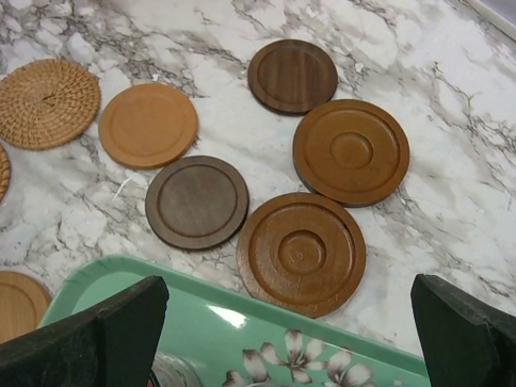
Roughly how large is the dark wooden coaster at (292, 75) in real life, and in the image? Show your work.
True span: about 8.8 cm
Edges: (248, 76), (337, 76)
Span in pixels = 337 - 248 = 89 px
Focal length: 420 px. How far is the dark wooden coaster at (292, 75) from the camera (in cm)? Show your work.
Depth = focal length * true span / span in pixels = 420 * 8.8 / 89 = 41.5 cm
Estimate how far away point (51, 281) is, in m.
0.342
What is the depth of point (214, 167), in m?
0.379
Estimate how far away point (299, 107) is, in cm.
40.7
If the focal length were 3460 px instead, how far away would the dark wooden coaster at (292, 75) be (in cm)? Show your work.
Depth = focal length * true span / span in pixels = 3460 * 8.8 / 89 = 342.1 cm
